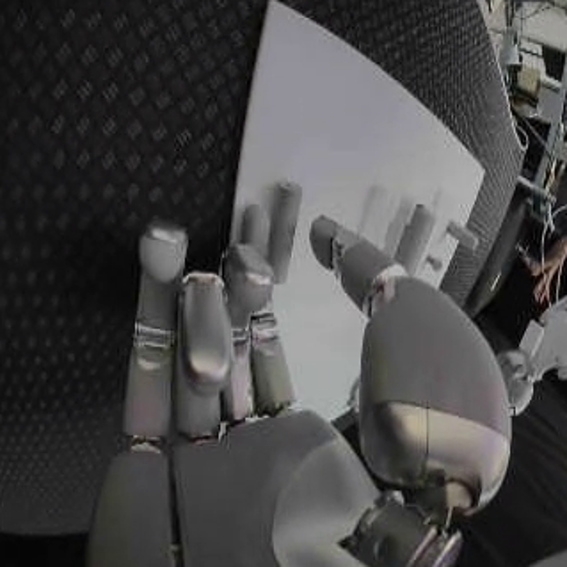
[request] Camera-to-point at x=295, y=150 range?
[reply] Roughly 5.1in from the viewpoint.
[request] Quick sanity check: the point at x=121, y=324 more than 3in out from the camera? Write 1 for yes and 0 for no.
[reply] 1
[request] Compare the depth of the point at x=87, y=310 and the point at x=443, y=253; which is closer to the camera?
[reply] It looks like the point at x=87, y=310 is nearer.
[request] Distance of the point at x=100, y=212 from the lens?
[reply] I'd estimate 3.8in.
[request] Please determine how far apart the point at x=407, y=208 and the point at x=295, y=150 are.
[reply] 5.4in
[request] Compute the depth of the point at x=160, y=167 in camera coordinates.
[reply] Depth: 4.0in.
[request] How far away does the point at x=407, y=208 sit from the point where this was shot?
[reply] Estimated at 8.1in.
